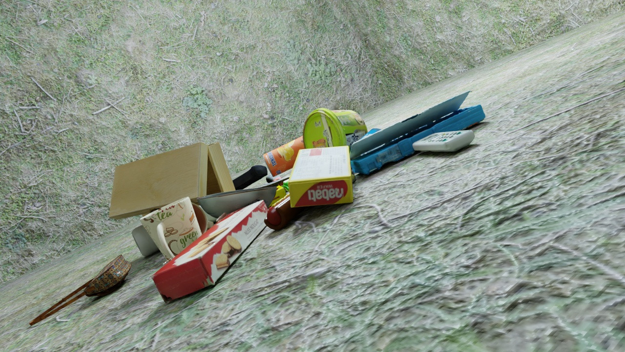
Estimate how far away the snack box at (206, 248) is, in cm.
65.5
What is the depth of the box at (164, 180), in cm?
97.4
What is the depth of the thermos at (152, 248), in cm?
105.5
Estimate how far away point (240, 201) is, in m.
0.821
